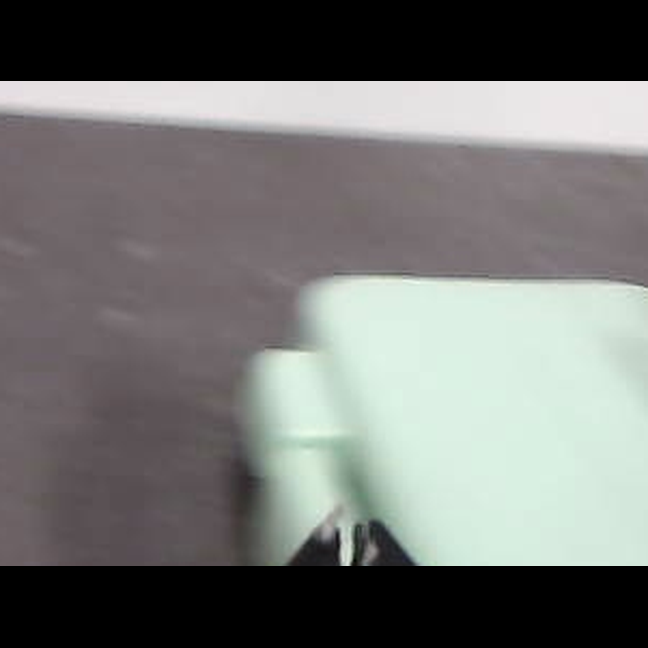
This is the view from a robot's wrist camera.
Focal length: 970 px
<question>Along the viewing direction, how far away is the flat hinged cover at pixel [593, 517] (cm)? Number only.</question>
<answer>27.1</answer>
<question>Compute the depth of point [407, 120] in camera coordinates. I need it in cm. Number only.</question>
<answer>76.0</answer>
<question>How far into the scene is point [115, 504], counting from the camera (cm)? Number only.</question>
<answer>37.3</answer>
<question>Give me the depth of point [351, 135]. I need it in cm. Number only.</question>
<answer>74.9</answer>
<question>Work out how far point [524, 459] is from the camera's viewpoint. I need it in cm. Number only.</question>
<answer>28.9</answer>
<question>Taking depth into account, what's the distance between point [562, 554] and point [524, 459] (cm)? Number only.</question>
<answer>3.8</answer>
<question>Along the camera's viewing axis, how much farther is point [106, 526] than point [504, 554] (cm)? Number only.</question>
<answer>10.9</answer>
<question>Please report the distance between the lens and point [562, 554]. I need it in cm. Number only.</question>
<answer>25.7</answer>
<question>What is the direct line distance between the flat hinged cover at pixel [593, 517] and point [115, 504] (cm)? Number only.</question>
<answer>18.6</answer>
